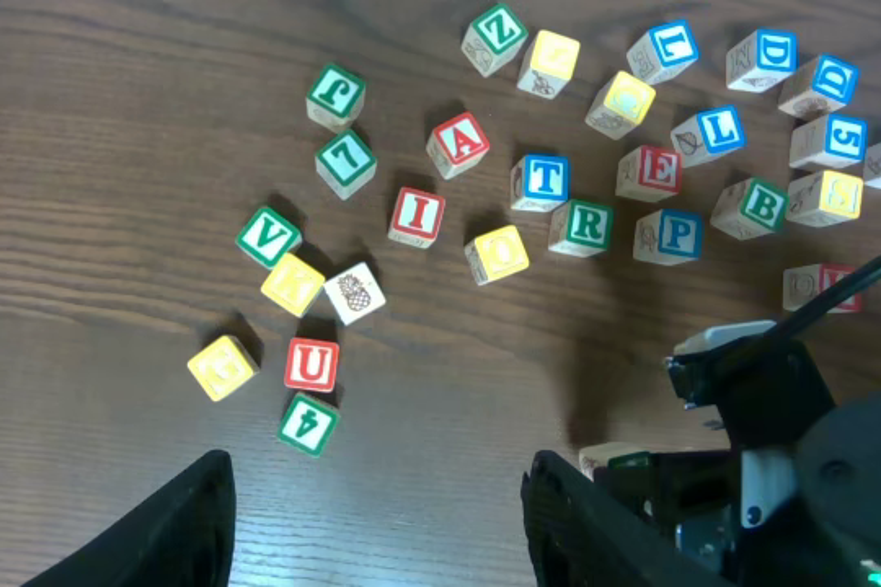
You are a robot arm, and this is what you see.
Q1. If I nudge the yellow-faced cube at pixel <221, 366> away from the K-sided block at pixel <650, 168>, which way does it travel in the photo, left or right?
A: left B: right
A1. A: left

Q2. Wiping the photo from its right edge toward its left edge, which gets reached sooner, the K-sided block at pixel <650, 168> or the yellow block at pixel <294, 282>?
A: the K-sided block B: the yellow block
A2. A: the K-sided block

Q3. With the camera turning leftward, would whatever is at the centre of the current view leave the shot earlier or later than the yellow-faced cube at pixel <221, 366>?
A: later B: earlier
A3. B: earlier

